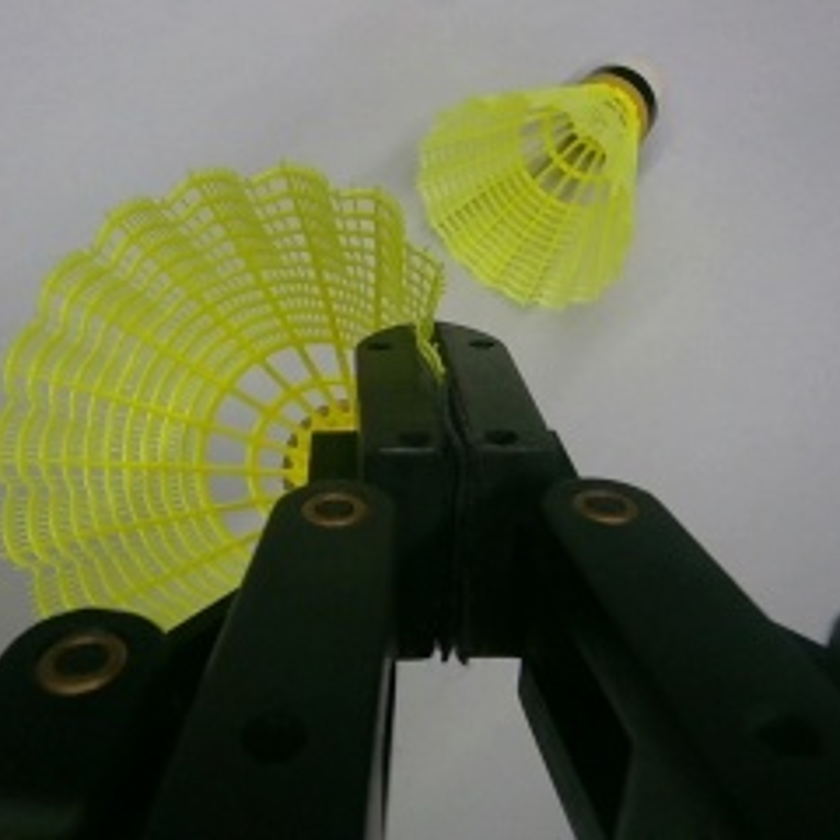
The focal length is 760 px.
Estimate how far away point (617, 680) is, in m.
0.06
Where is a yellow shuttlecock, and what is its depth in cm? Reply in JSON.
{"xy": [533, 148], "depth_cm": 23.5}
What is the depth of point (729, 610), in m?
0.06
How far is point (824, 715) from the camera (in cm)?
5.3
